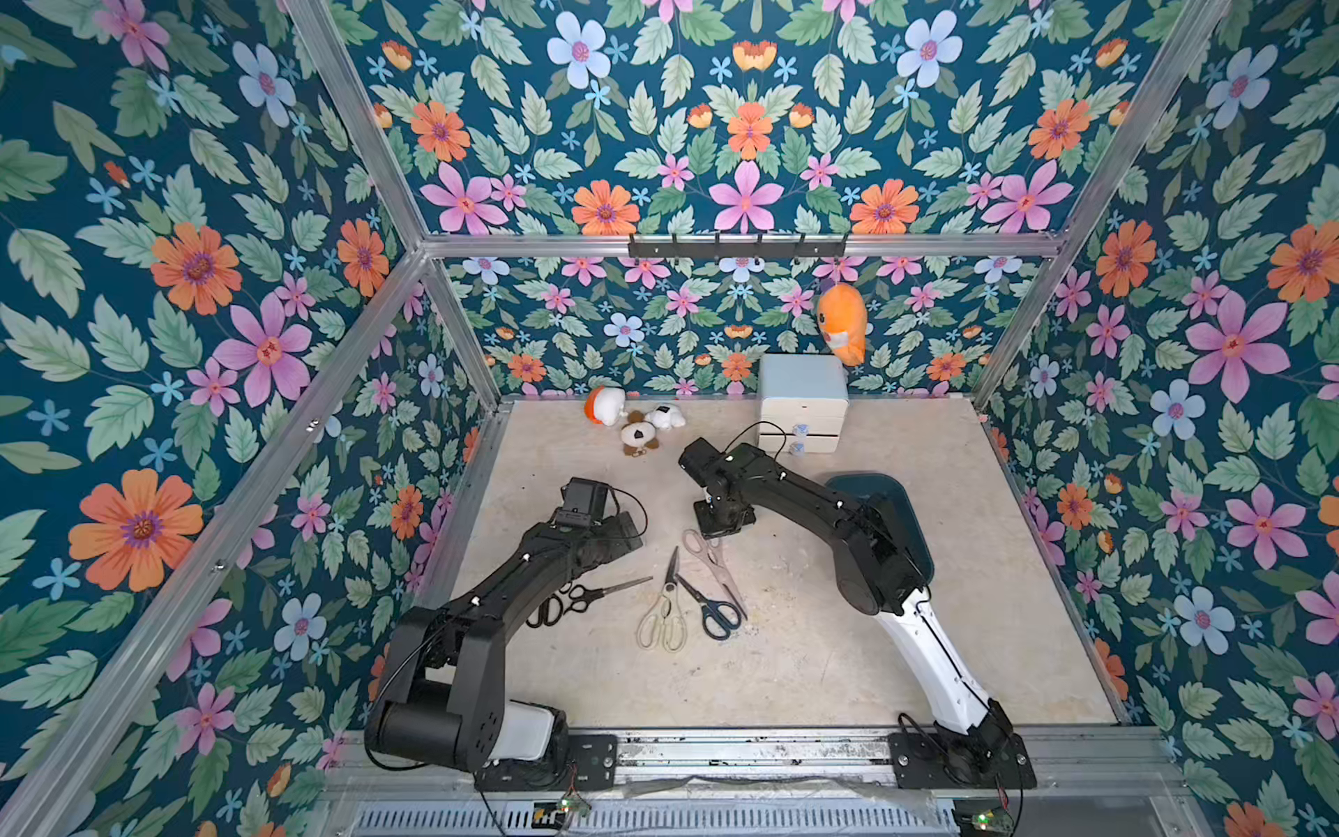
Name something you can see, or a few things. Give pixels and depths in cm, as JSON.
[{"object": "white brown plush dog", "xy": [638, 434], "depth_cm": 111.3}, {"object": "cream kitchen scissors", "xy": [665, 626], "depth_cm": 87.8}]
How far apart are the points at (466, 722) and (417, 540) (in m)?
0.673
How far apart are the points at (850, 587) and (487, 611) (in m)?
0.411
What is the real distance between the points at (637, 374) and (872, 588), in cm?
78.8
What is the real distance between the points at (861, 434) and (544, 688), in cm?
81.8
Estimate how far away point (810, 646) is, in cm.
86.3
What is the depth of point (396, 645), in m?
0.443
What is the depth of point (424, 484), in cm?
101.2
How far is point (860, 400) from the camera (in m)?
1.242
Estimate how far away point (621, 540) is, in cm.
83.0
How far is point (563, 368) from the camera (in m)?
1.202
